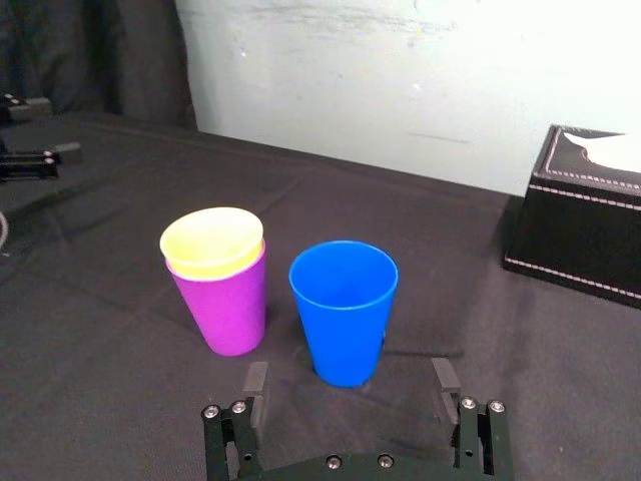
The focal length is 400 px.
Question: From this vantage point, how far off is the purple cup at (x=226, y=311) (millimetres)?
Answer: ~252mm

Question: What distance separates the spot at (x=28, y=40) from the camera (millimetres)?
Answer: ~694mm

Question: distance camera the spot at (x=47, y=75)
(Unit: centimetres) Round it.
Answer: ~74cm

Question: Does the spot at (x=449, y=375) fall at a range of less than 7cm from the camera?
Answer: nope

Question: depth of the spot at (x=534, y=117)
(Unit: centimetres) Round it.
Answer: ~64cm

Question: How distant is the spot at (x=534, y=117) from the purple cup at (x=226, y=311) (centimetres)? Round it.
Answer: ~62cm

